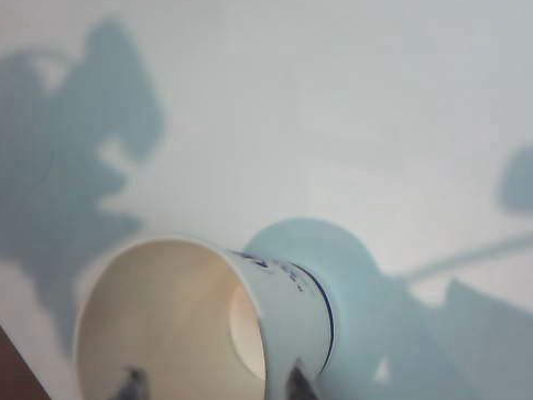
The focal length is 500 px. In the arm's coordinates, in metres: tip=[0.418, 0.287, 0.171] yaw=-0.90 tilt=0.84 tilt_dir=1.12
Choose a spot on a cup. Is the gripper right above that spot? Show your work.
Cup: at (218, 323)
Going straight down, the gripper lands at: (382, 319)
Gap right in the image ≈ -0.075 m
Gap up in the image ≈ -0.006 m
Image right, in the arm's axes = (cos(yaw), sin(yaw)) = (cos(-0.90), sin(-0.90)) = (0.622, -0.783)
Image up, in the arm's axes = (-sin(yaw), cos(yaw)) = (0.783, 0.622)
Move = gap right × image right + gap up × image up = -0.075 × (0.622, -0.783) + (-0.006) × (0.783, 0.622) = (-0.051, 0.055) m
New position = tip + move = (0.418, 0.287) + (-0.051, 0.055) = (0.367, 0.342) m
Distance to move = √((-0.051)² + 0.055²) = 0.075 m
Lined up (within 0.02 m)? 0.075 ≥ 0.02, so no
